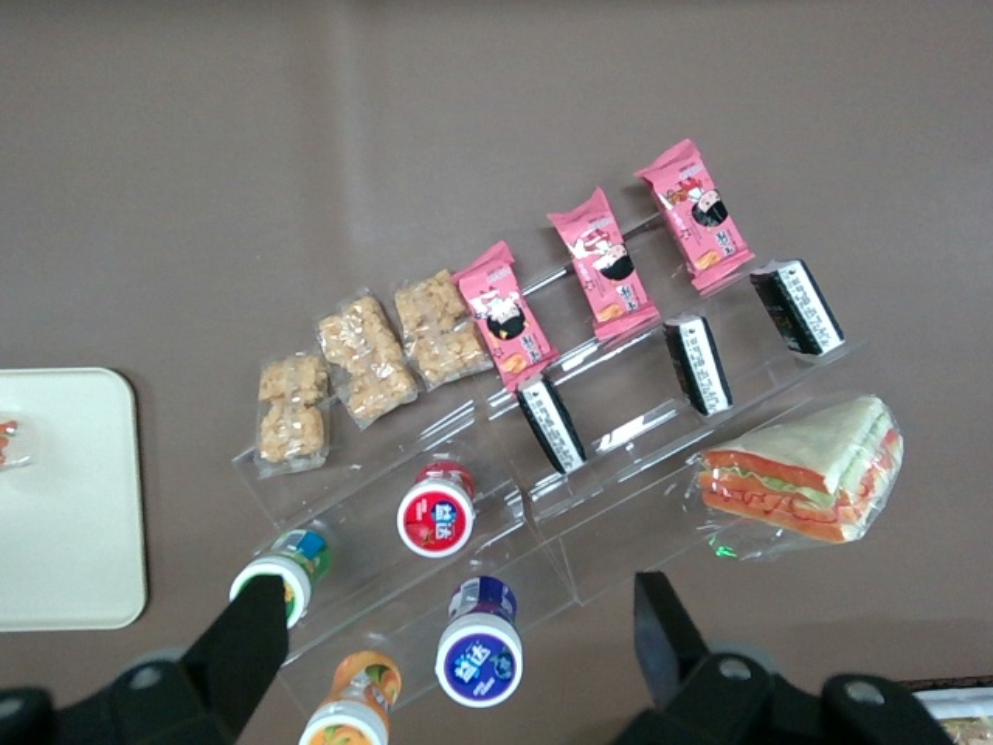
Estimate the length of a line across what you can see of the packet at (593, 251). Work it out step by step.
True span ≈ 11.3 cm
Edge pixels: (575, 210), (629, 327)
Apparent span = √((629 − 575)² + (327 − 210)²) = 129 px
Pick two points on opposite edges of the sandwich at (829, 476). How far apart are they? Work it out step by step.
True span ≈ 12.7 cm
Edge pixels: (724, 510), (902, 454)
Apparent span = √((902 − 724)² + (510 − 454)²) = 187 px
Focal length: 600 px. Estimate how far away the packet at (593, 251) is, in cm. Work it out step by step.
Distance from the camera = focal length × true span ÷ apparent span = 600 × 11.3 ÷ 129 = 52.6 cm
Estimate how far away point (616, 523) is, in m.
0.602
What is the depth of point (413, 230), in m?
0.585
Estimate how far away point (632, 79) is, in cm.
57.3
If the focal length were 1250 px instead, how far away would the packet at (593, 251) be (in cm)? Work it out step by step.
Distance from the camera = focal length × true span ÷ apparent span = 1250 × 11.3 ÷ 129 = 109.5 cm
